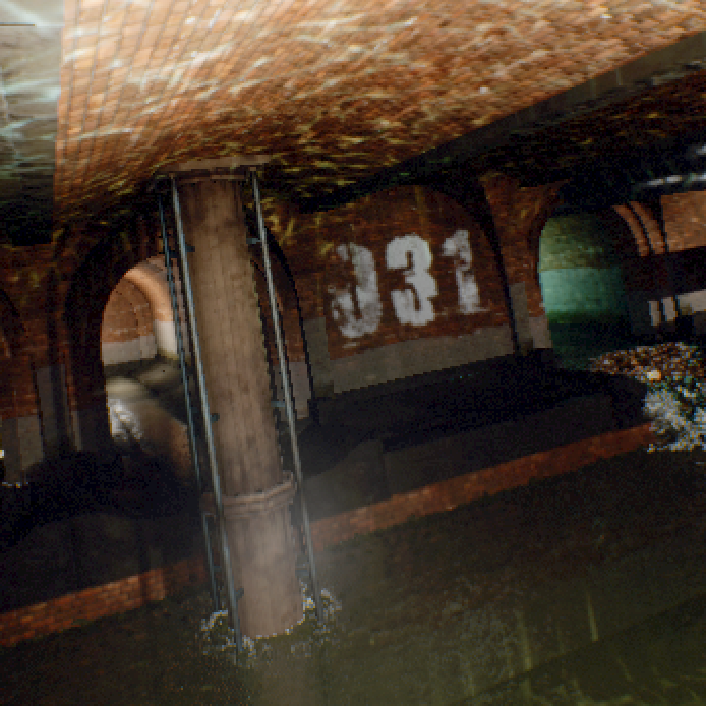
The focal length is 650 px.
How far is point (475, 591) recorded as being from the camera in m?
12.5

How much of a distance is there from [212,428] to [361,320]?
587cm

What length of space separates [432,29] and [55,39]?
2.93m

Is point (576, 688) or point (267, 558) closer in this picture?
point (267, 558)

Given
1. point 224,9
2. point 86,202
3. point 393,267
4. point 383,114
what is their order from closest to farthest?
1. point 224,9
2. point 383,114
3. point 86,202
4. point 393,267

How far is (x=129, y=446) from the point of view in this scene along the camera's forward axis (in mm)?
14864

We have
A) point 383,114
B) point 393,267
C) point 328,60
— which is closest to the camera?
point 328,60

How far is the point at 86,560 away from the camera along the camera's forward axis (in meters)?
9.47

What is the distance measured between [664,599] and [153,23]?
14658mm

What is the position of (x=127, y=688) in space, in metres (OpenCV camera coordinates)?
(-3.27, 4.65, 9.93)

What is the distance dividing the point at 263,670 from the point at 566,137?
893 cm

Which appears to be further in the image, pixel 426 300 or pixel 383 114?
pixel 426 300

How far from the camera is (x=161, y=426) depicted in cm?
1735

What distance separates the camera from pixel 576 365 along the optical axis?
1793cm

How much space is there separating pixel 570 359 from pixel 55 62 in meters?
17.8

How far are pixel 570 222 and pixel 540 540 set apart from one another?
391 inches

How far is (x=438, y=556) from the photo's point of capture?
12.1 m

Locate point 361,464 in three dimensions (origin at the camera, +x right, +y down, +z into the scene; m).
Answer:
(0.06, 1.74, 11.29)

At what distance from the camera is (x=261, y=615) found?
28.6 feet

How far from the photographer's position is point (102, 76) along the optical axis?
3561mm

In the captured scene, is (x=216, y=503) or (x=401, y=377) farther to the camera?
(x=401, y=377)

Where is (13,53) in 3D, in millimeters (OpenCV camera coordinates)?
(-1506, -1315, 2554)

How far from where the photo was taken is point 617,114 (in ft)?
31.2
